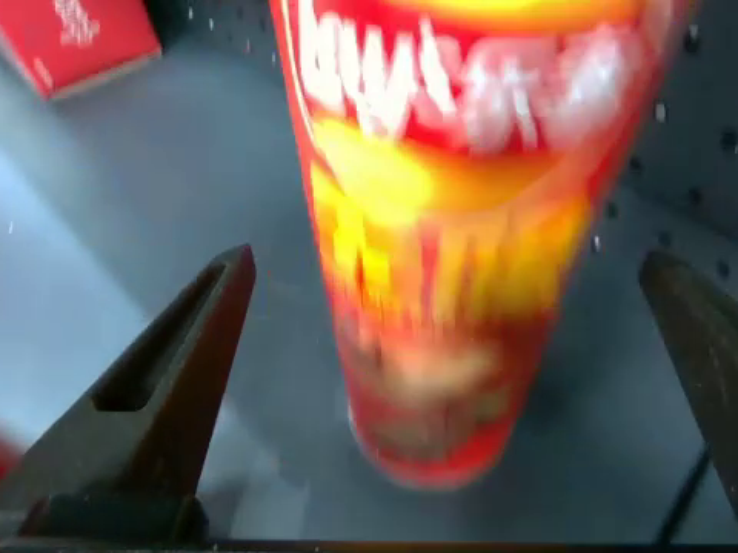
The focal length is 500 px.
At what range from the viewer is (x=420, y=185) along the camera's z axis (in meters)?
0.078

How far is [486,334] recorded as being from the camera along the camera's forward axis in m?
0.106

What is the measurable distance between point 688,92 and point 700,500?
0.155m

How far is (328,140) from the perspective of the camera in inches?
3.24

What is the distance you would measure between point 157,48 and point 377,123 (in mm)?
382

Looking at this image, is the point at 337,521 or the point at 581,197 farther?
the point at 337,521

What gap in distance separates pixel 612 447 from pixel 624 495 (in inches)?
0.75

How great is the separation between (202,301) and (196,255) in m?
0.193

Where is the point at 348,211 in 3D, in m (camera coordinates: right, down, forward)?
(-0.004, -0.012, 0.091)

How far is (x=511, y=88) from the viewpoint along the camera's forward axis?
6.4 centimetres

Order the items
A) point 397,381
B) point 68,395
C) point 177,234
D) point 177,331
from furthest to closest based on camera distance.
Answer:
point 177,234, point 68,395, point 397,381, point 177,331

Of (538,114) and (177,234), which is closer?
(538,114)

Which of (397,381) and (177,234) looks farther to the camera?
(177,234)

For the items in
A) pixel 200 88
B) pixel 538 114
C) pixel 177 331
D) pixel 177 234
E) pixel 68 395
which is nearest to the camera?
pixel 538 114

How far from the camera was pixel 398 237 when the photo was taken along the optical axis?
0.088 m

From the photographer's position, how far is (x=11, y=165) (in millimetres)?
347

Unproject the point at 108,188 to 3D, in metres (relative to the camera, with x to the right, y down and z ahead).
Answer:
(-0.161, -0.055, 0.329)

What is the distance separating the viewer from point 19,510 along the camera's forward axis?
0.065m

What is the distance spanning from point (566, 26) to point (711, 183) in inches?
6.04

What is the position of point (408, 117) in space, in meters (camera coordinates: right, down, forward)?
(0.006, -0.022, 0.070)

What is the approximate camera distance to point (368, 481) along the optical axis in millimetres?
201

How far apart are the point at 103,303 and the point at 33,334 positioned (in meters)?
0.033

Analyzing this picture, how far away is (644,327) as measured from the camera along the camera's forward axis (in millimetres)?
233
